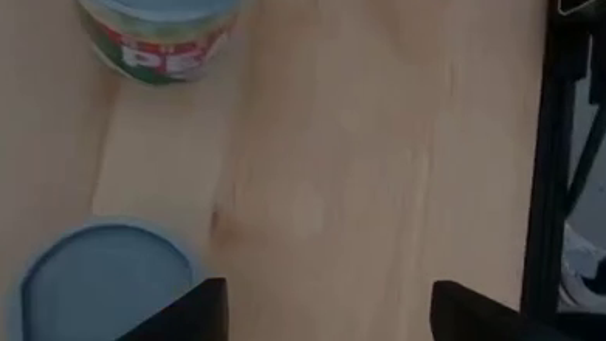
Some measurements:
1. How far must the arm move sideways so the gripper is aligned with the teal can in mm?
73 mm left
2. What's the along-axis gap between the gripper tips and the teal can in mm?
~50 mm
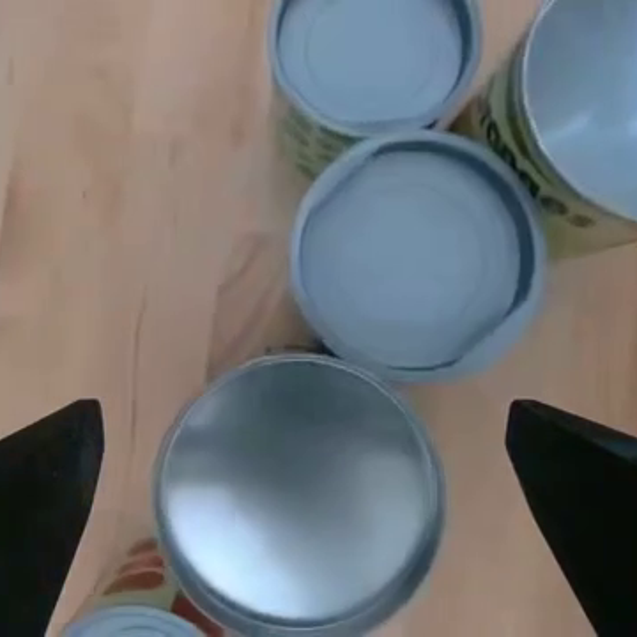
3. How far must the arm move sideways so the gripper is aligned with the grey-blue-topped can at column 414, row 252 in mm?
30 mm right
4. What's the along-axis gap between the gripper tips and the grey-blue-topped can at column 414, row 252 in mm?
~51 mm
